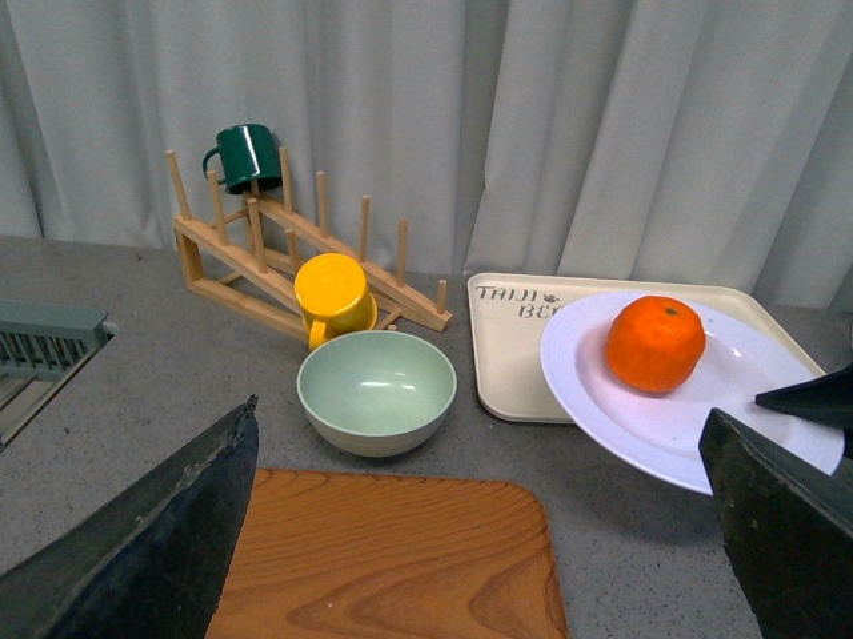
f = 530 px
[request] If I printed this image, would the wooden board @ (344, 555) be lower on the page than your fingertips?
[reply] Yes
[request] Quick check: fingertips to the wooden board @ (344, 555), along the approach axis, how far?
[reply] 16.2 centimetres
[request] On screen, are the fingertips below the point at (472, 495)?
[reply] No
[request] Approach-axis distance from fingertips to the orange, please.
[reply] 29.5 centimetres
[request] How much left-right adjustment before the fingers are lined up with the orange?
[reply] Right 18.0 centimetres
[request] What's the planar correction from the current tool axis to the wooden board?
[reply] Left 6.7 centimetres; down 25.6 centimetres
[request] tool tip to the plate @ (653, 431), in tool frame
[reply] Right 18.6 centimetres; down 23.8 centimetres; forward 27.0 centimetres
